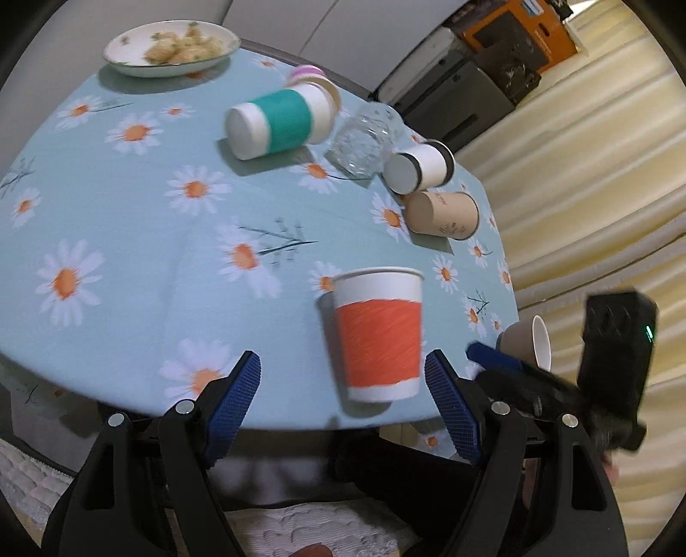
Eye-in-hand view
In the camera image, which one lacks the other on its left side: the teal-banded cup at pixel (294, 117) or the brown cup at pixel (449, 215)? The teal-banded cup.
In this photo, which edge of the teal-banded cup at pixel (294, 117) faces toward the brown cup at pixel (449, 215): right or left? Right.
